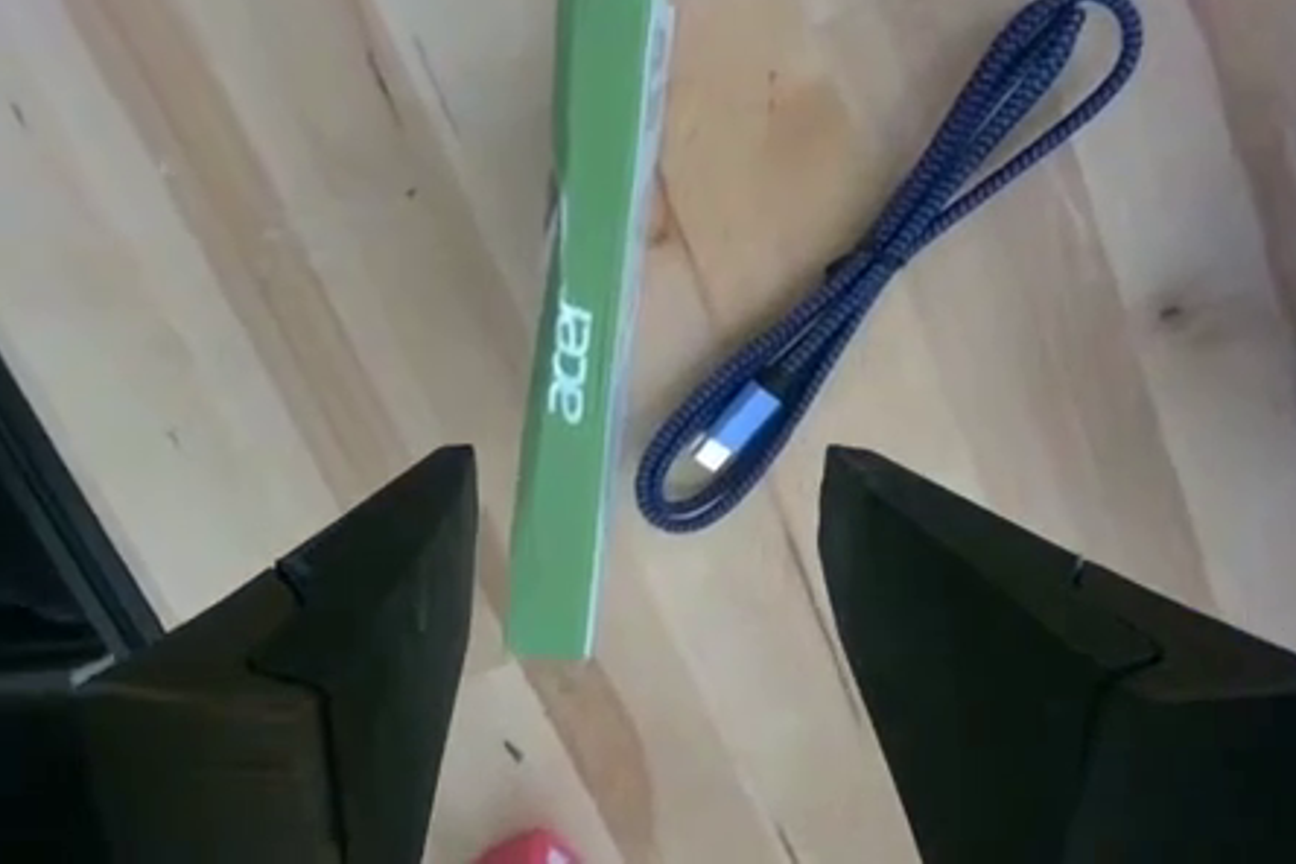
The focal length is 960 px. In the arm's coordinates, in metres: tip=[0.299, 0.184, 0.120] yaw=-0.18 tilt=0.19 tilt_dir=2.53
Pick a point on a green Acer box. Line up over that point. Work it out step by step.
Green Acer box: pixel (594, 445)
Going straight down, the gripper lands at: (708, 268)
Error right in the image: about -0.015 m
Error up in the image: about -0.012 m
Image right, in the arm's axes = (cos(yaw), sin(yaw)) = (cos(-0.18), sin(-0.18)) = (0.984, -0.179)
Image up, in the arm's axes = (-sin(yaw), cos(yaw)) = (0.179, 0.984)
Move = error right * image right + error up * image up = -0.015 * (0.984, -0.179) + (-0.012) * (0.179, 0.984) = (-0.017, -0.009) m
Target = tip + move = (0.299, 0.184) + (-0.017, -0.009) = (0.282, 0.175) m
Length of the move = sqrt((-0.017)^2 + (-0.009)^2) = 0.019 m
Lined up to begin with (within 0.02 m)? 0.019 < 0.02, so yes
